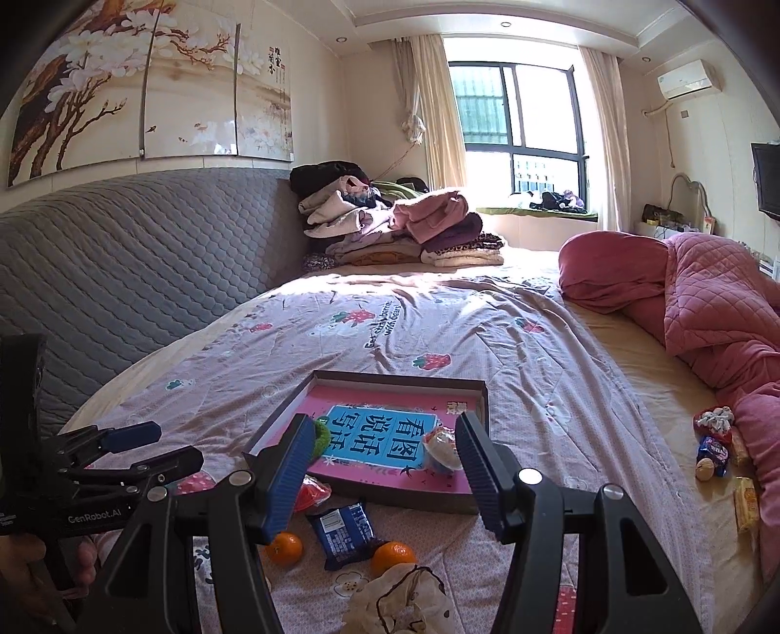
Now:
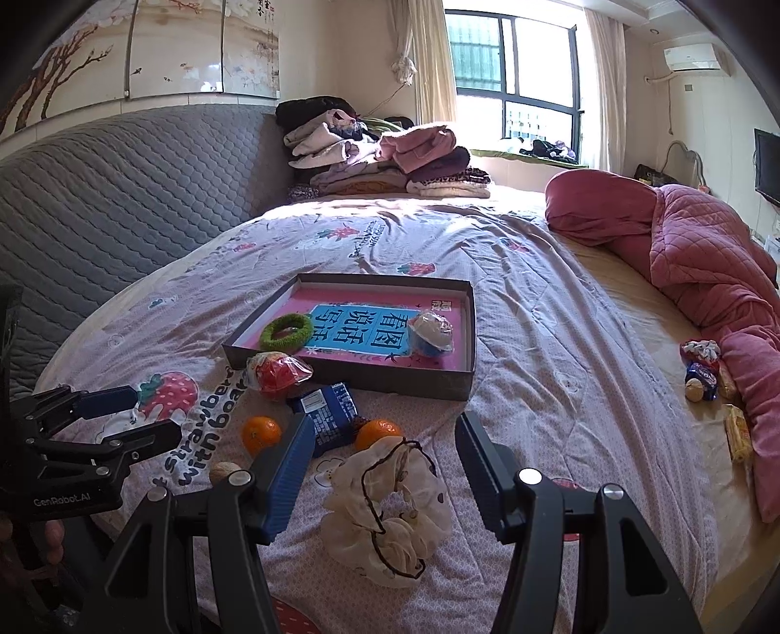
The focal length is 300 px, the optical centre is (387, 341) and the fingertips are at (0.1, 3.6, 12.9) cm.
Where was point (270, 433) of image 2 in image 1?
[291, 548]
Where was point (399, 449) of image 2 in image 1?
[411, 575]
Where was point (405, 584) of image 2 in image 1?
out of view
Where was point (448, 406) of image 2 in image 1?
[460, 522]
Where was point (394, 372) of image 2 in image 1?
[408, 493]
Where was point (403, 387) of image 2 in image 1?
[417, 505]
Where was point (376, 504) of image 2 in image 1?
[389, 620]
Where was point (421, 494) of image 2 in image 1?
[430, 611]
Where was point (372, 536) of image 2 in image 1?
out of view
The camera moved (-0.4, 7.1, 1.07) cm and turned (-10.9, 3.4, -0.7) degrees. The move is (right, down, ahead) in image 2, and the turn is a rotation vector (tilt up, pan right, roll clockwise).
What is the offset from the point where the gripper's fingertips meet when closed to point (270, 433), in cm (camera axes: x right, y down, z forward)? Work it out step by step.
In image 1: (291, 548)
Lens distortion: too large to triangulate
Depth by eye ≈ 24.4 cm
Right of the camera ≈ -10.4 cm
Down from the camera ≈ 8.3 cm
Offset = (right, down, depth) − fingertips = (-10.4, 8.3, 24.4) − (0.1, 3.6, 12.9) = (-10.5, 4.7, 11.5) cm
Between the fingers? no
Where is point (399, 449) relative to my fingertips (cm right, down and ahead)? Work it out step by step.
In image 1: (411, 575)
Lens distortion: too large to triangulate
Depth by eye ≈ 21.2 cm
Right of the camera ≈ 0.9 cm
Down from the camera ≈ 8.0 cm
Offset = (right, down, depth) − fingertips = (0.9, 8.0, 21.2) − (0.1, 3.6, 12.9) = (0.8, 4.4, 8.3) cm
Between the fingers? no
